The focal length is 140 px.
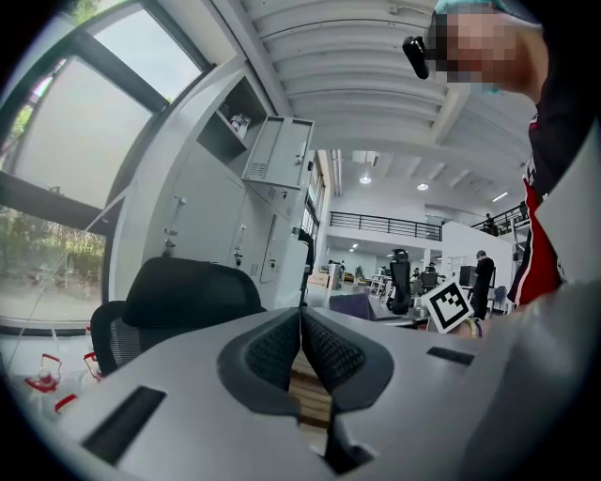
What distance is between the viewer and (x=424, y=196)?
5.562 meters

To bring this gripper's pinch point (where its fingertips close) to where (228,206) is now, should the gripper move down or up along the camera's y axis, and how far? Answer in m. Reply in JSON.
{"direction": "up", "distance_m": 0.184}

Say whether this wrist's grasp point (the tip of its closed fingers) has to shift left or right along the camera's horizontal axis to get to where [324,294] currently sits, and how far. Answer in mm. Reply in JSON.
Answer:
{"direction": "right", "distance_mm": 662}

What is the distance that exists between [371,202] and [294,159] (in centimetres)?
687.0

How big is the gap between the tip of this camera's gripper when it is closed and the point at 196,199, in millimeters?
470

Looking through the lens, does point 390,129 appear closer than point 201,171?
No

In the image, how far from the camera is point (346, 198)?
6.790 metres

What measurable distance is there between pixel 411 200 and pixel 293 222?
7288 mm

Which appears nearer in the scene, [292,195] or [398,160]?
[292,195]

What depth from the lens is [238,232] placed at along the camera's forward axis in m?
0.600

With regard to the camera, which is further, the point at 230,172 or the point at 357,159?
the point at 357,159

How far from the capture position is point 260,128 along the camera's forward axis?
0.638 metres

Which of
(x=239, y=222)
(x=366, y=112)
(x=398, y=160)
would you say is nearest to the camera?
(x=239, y=222)

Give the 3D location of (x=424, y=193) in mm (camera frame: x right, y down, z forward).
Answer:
(6074, -2276, 5560)

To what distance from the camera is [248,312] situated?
41.0 cm

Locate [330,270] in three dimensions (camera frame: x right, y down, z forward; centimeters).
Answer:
(106.8, 115.1, 518.6)

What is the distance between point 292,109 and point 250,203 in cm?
178.9

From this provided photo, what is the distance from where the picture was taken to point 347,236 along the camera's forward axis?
6680 mm

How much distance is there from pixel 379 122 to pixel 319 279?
4.830 metres

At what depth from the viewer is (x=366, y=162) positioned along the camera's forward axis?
5400 millimetres

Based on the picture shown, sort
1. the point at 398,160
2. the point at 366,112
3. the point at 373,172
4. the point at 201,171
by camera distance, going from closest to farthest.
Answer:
the point at 201,171
the point at 366,112
the point at 398,160
the point at 373,172

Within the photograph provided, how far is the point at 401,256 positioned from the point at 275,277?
5.595 ft

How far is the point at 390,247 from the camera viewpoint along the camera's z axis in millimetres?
6213

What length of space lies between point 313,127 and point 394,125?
162.4cm

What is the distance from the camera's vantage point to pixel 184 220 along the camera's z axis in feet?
1.160

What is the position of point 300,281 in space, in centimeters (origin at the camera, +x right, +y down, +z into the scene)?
(-1.5, 46.7, 154.2)

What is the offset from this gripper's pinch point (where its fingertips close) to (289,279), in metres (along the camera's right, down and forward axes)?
(-0.116, 0.320, 1.179)
